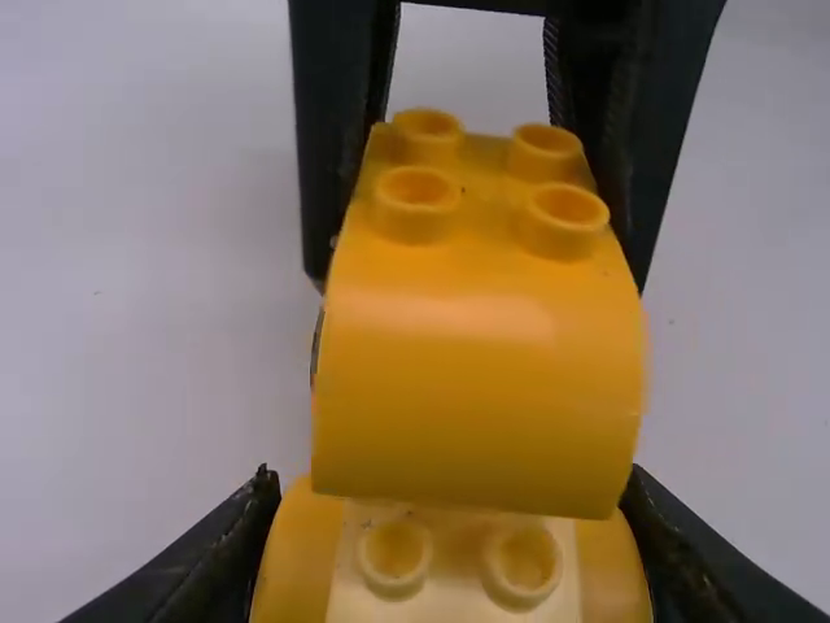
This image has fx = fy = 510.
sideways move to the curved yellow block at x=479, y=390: right: 5 millimetres
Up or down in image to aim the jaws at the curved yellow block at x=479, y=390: up
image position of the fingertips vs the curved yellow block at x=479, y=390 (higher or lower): lower
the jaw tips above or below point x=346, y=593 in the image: above
